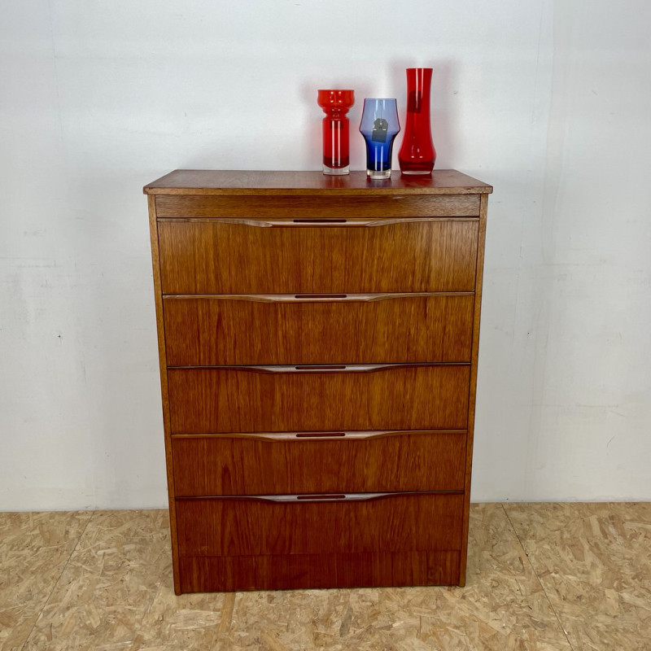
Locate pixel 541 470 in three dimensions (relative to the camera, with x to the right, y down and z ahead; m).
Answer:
(0.80, 0.54, 2.57)

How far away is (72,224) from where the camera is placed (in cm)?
229

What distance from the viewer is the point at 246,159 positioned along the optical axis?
7.39 feet

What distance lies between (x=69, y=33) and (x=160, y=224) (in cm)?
80

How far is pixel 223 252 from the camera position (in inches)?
71.8

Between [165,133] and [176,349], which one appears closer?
[176,349]

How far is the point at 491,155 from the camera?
2283 millimetres

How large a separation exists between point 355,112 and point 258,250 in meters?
0.69

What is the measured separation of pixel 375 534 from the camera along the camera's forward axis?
206 centimetres

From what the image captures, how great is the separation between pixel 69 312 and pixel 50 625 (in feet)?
3.22

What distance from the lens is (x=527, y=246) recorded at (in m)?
2.36

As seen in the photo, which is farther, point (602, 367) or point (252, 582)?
point (602, 367)

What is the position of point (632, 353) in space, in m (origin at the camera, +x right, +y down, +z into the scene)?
(1.09, 0.10, 2.47)

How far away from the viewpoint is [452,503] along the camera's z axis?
2047 millimetres

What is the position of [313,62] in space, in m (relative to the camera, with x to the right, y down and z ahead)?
(-0.04, -0.83, 2.18)

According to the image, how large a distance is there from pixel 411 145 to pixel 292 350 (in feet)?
2.34

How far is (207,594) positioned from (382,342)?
3.04ft

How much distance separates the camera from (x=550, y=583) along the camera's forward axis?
212cm

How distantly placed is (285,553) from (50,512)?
3.25 feet

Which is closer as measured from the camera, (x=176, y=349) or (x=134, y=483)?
(x=176, y=349)

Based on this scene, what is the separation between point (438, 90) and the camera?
87.4 inches
